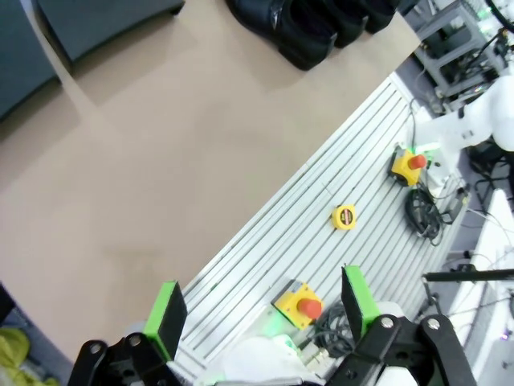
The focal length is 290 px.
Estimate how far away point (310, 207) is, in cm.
66.4
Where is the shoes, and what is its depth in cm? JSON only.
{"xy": [322, 24], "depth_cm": 48.6}
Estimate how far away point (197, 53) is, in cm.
46.5
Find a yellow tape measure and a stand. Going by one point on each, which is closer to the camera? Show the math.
Yellow tape measure: pixel (345, 217), depth ≈ 67.2 cm
Stand: pixel (81, 24), depth ≈ 32.4 cm
Depths: 32.4 < 67.2
Answer: stand
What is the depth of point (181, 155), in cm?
43.4
